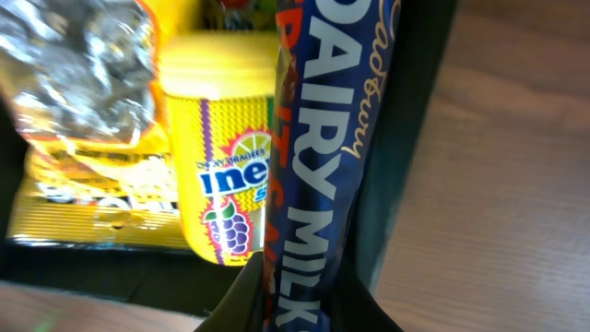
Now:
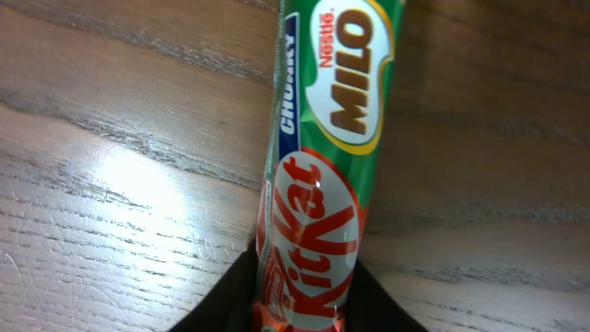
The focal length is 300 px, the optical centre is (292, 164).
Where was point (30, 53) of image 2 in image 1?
[557, 59]
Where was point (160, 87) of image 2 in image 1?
out of view
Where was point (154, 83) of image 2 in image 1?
out of view
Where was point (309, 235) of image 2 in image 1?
moved
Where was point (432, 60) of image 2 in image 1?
out of view
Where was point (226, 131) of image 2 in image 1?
out of view
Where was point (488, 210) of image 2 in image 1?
out of view
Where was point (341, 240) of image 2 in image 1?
moved
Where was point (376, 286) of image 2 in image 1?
on the gripper
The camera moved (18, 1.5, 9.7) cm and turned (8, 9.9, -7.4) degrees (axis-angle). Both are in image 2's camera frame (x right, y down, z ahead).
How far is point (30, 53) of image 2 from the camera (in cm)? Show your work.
Match in image 1: (557, 59)
Lens distortion: small
Corrected for the turn = (557, 59) rotated by (-8, -9.9, 7.4) degrees = (477, 140)
Parallax in x = 477 - 30 = 447 px
Pixels from centre = 477 - 292 = 185 px
Depth = (focal length × move right - pixels from centre × move ahead) / parallax = (300 × 18 - 185 × 9.7) / 447 = (5400 - 1794.5) / 447 = 3605.5 / 447 = 8.1 cm
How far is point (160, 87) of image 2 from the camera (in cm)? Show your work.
Match in image 1: out of view, so can't triangulate
Estimated depth ≈ 8.2 cm
